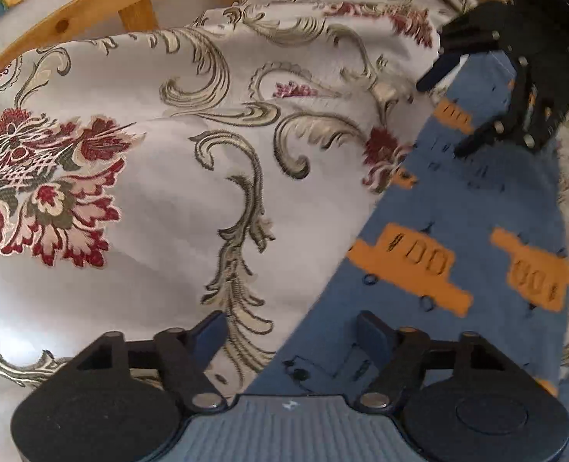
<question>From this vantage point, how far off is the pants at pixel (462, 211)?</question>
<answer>19 cm</answer>
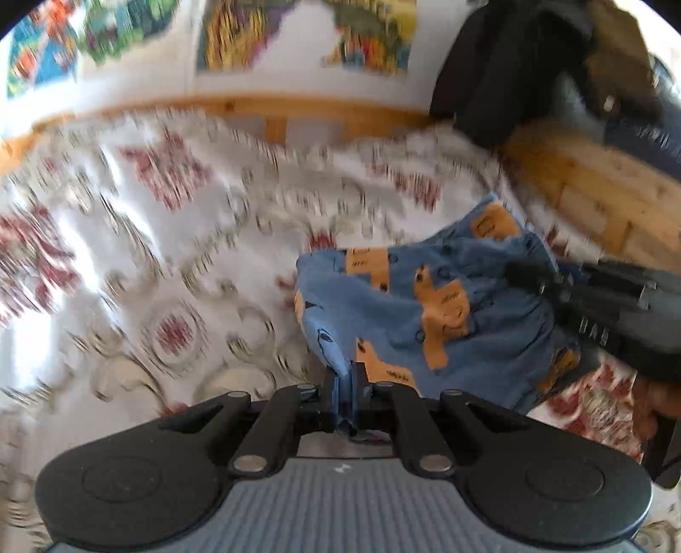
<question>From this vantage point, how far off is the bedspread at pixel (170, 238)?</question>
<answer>34 cm</answer>
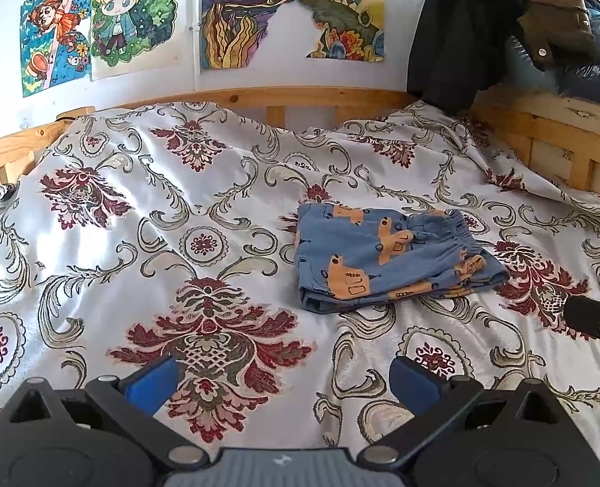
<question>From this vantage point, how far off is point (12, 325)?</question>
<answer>19 cm</answer>
